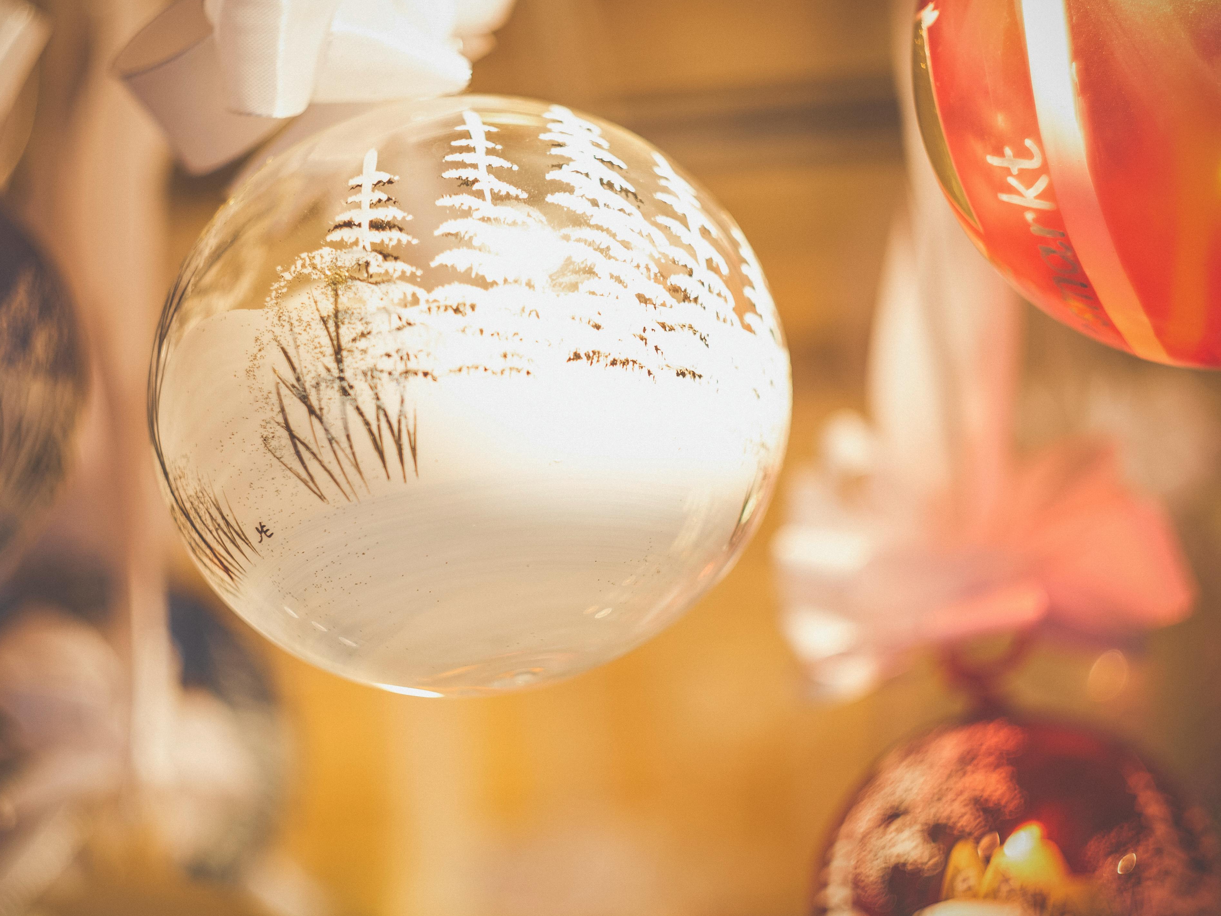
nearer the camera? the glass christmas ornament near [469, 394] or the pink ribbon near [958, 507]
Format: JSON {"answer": "glass christmas ornament"}
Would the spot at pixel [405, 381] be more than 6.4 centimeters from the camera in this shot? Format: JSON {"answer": true}
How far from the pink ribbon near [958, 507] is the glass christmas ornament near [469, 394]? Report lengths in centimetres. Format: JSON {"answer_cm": 13.5}
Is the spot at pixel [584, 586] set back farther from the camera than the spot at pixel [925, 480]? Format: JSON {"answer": false}
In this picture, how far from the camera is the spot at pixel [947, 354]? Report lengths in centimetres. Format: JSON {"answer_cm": 26.3}
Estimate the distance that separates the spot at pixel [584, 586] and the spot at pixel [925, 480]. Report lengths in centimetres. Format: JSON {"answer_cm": 11.4}
